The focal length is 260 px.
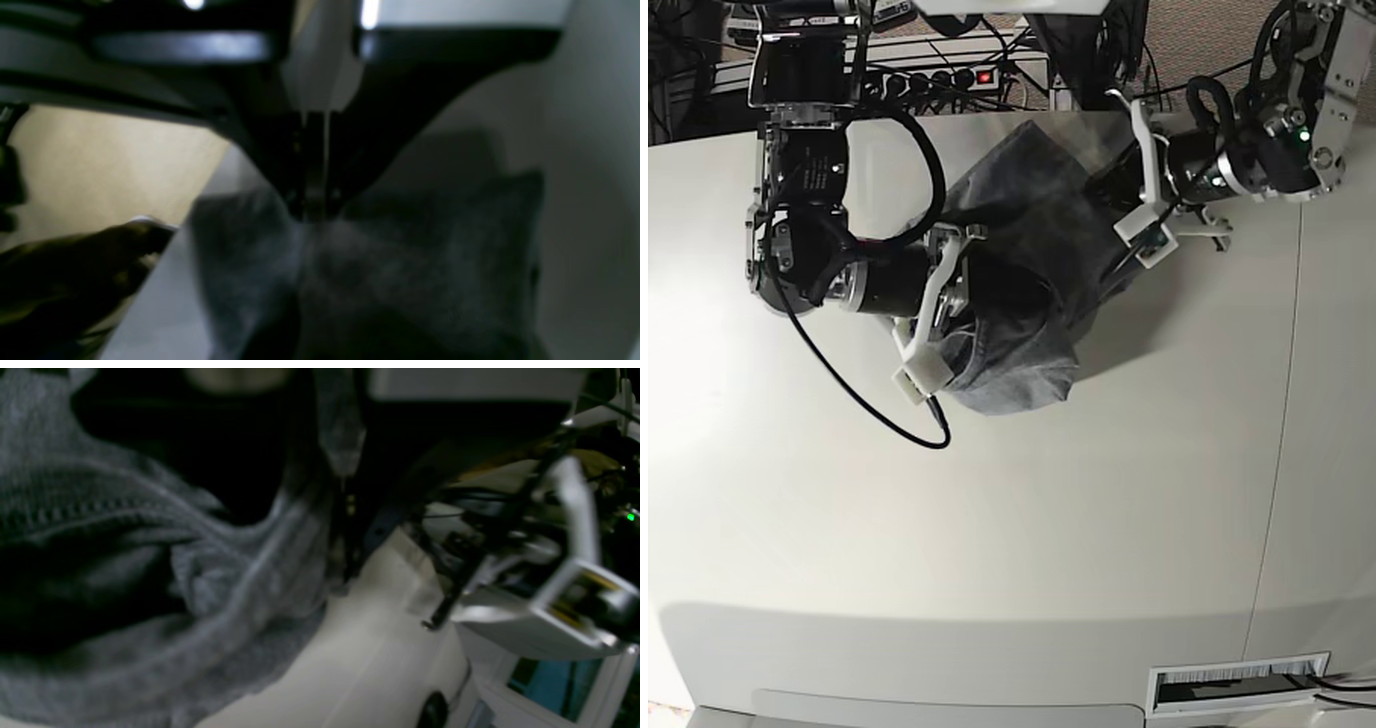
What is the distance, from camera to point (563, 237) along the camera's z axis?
0.422 feet

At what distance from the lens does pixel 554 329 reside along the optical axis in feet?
0.434

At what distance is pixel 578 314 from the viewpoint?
0.129 metres

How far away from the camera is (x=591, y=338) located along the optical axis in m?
0.128

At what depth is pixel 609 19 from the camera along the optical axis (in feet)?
0.387

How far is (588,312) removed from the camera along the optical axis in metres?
0.128
